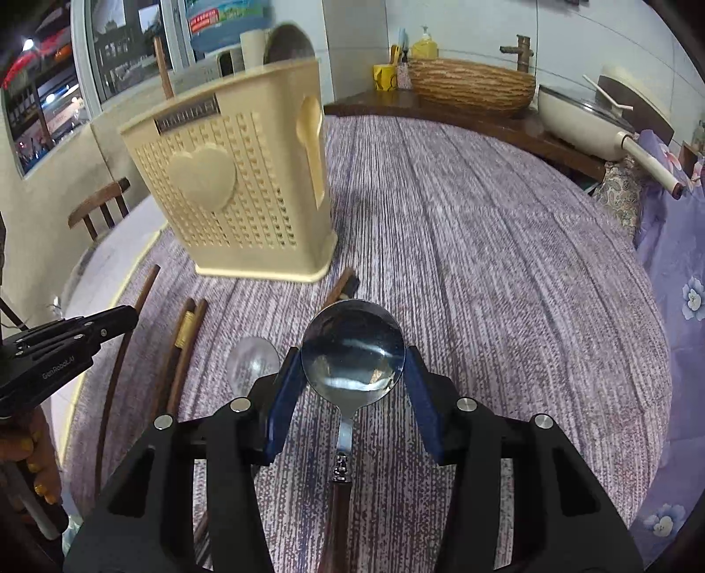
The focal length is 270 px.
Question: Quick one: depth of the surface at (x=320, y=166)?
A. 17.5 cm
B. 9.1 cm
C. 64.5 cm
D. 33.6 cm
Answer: A

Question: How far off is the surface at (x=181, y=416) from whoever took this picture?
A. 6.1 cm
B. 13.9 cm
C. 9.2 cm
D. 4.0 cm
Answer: B

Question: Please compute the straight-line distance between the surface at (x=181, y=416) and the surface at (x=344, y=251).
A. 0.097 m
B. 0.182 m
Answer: B

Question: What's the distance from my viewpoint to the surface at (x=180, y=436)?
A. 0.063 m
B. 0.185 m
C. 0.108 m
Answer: A

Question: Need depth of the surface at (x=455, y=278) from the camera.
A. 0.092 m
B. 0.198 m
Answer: B

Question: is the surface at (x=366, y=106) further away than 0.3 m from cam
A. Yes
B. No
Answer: A

